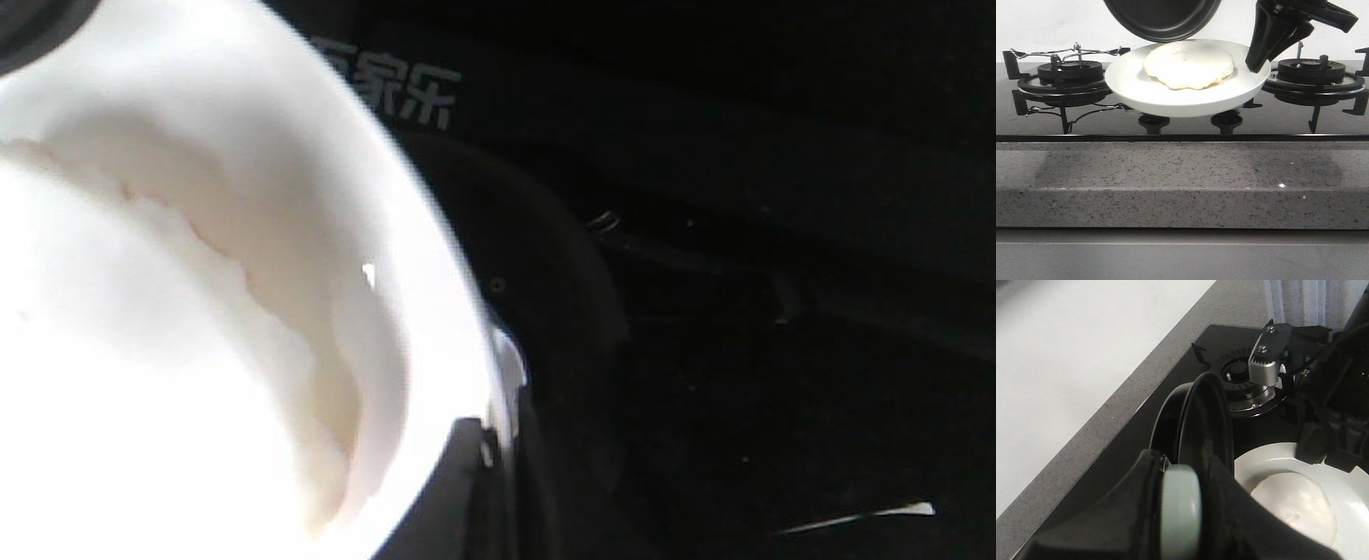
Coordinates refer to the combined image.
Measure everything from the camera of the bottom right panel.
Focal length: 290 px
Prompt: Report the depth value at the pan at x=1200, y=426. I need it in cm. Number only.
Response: 23.1

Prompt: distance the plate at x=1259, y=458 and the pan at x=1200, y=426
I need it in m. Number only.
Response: 0.192

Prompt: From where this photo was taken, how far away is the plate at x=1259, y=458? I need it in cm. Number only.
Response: 39.2

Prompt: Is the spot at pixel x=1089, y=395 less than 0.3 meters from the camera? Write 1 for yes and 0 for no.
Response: 0

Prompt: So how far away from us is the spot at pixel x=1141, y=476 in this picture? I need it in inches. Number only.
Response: 3.6

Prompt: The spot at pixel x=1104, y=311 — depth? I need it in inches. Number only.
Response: 22.8

